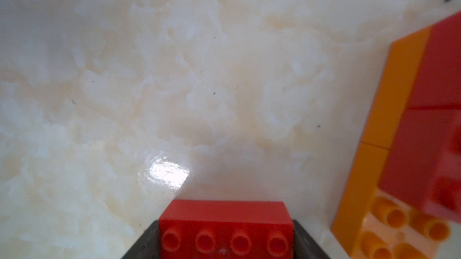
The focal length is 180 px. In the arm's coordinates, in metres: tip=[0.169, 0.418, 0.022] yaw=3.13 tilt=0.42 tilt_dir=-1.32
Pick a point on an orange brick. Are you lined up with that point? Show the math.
Orange brick: pixel (406, 51)
Where the gripper would land: (226, 234)
Error right in the picture ≈ 0.078 m
Error up in the picture ≈ 0.085 m
Picture right, in the arm's axes = (cos(yaw), sin(yaw)) = (cos(3.13), sin(3.13)) = (-1.000, 0.012)
Picture up, in the arm's axes = (-sin(yaw), cos(yaw)) = (-0.012, -1.000)
Move = error right * picture right + error up * picture up = 0.078 * (-1.000, 0.012) + 0.085 * (-0.012, -1.000) = (-0.079, -0.084) m
Goal = tip + move = (0.169, 0.418) + (-0.079, -0.084) = (0.090, 0.334) m
Distance to move = sqrt((-0.079)^2 + (-0.084)^2) = 0.115 m
Lined up (within 0.02 m)? 0.115 >= 0.02, so no
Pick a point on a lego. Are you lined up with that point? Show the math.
Lego: pixel (228, 242)
Where the gripper would land: (226, 234)
Error right in the picture ≈ 0.002 m
Error up in the picture ≈ 0.007 m, after correcting for the viewing angle (in raw pixels, the point is below the landing spot)
Picture right, in the arm's axes = (cos(yaw), sin(yaw)) = (cos(3.13), sin(3.13)) = (-1.000, 0.012)
Picture up, in the arm's axes = (-sin(yaw), cos(yaw)) = (-0.012, -1.000)
Move = error right * picture right + error up * picture up = 0.002 * (-1.000, 0.012) + 0.007 * (-0.012, -1.000) = (-0.002, -0.007) m
Goal = tip + move = (0.169, 0.418) + (-0.002, -0.007) = (0.167, 0.411) m
Distance to move = sqrt((-0.002)^2 + (-0.007)^2) = 0.007 m
Lined up (within 0.02 m)? 0.007 < 0.02, so yes
